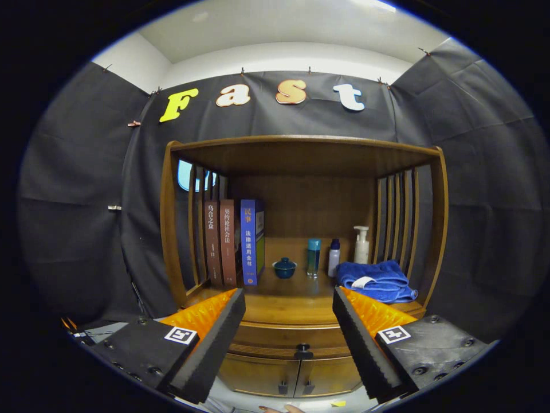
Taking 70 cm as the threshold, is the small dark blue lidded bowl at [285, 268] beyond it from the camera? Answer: no
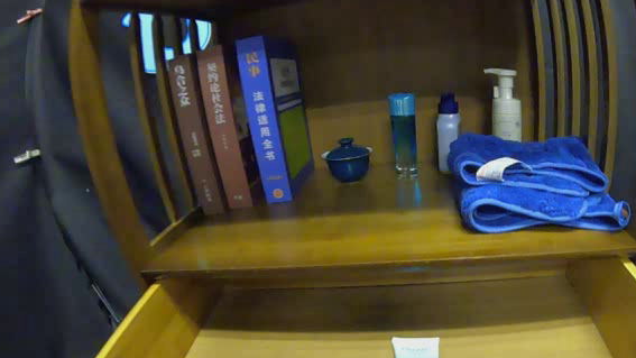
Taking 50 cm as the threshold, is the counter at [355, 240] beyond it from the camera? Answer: no
